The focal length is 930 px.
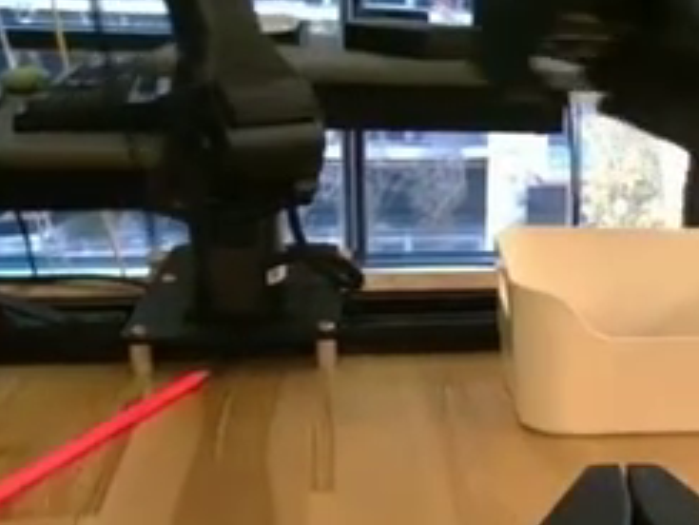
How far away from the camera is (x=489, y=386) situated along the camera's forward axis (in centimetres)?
53.0

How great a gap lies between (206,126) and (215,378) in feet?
0.465

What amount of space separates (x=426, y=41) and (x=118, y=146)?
0.339 meters

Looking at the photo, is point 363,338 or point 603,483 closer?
point 603,483

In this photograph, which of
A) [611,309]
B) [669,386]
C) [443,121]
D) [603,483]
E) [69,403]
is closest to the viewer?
[603,483]

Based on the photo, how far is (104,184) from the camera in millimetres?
954

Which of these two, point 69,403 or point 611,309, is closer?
point 69,403

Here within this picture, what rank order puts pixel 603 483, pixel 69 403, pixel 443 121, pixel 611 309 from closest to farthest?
pixel 603 483
pixel 69 403
pixel 611 309
pixel 443 121

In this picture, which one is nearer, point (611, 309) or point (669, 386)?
point (669, 386)

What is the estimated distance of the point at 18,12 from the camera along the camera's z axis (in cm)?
346.6

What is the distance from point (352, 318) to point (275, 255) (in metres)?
0.061

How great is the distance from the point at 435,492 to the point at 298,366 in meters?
0.170

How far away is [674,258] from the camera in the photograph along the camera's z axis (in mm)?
574

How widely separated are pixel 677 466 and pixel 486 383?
0.448 feet

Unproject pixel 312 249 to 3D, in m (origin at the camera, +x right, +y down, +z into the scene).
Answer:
(-0.022, -0.007, 0.642)

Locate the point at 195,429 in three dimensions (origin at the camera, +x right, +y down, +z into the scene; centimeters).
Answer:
(-7.6, 8.6, 49.1)

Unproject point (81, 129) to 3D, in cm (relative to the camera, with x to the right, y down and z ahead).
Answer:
(-25.5, -12.7, 99.8)

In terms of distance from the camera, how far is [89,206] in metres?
0.957

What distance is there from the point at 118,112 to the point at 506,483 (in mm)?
704

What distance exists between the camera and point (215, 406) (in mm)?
518

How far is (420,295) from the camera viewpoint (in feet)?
2.094

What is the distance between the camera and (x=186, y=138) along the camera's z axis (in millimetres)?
563

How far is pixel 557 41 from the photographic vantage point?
1.135 feet
